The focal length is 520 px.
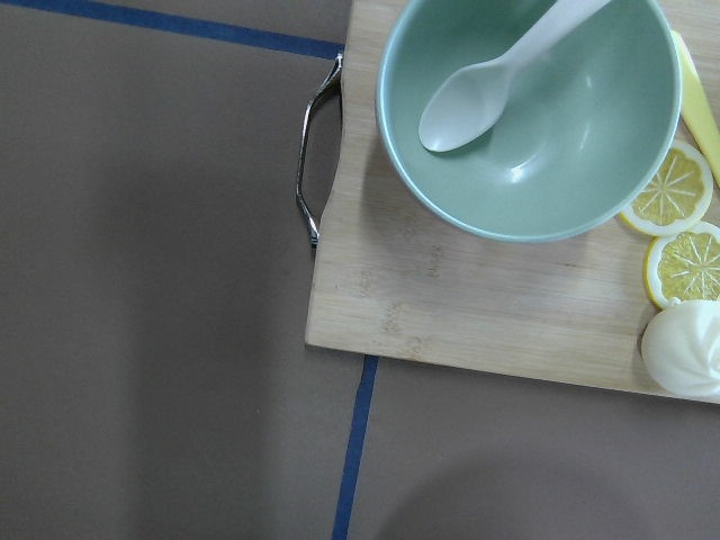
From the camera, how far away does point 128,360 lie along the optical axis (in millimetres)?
330

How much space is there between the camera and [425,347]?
0.32 meters

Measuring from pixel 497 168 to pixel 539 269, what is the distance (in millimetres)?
70

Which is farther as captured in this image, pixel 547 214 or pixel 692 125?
pixel 692 125

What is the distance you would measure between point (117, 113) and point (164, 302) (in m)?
0.12

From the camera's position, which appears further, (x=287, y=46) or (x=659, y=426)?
(x=659, y=426)

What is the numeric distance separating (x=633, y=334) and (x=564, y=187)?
118 mm

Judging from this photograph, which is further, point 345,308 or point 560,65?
point 345,308

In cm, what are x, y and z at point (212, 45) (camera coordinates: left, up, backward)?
(9.0, 13.4, -31.3)

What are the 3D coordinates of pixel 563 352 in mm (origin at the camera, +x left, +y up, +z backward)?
(-125, -52, -322)

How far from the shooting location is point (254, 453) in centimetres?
33.6

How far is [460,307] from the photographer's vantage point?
31.8cm

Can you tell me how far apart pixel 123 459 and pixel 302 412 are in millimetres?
120

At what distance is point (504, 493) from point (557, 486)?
0.04 m

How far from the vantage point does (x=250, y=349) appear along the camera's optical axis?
330 mm

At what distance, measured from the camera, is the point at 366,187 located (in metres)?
0.31

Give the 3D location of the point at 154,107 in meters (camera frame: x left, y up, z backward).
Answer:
(0.125, 0.098, -0.316)

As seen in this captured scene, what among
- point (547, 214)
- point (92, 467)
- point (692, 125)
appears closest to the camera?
point (547, 214)

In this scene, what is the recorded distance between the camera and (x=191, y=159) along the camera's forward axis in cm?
31.9

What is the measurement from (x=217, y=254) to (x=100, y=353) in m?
0.10

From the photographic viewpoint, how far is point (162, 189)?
12.61 inches

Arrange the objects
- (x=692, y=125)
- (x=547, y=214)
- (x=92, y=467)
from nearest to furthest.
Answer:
1. (x=547, y=214)
2. (x=692, y=125)
3. (x=92, y=467)

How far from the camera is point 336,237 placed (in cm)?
31.2
